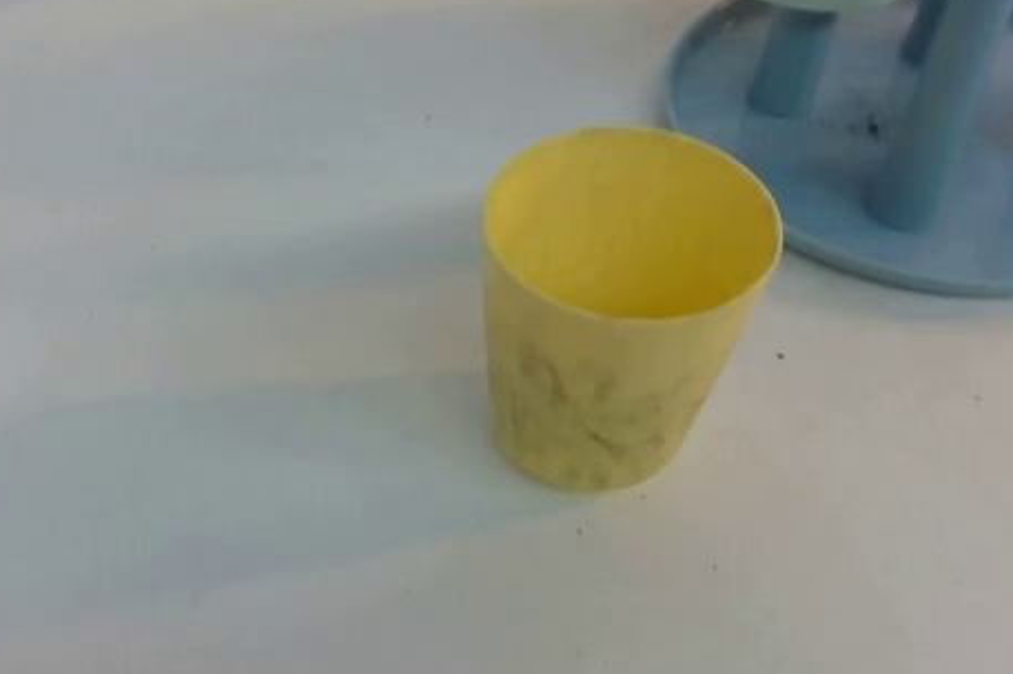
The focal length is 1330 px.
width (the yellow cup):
2.7 inches.
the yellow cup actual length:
4.0 inches.
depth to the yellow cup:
15.8 inches.
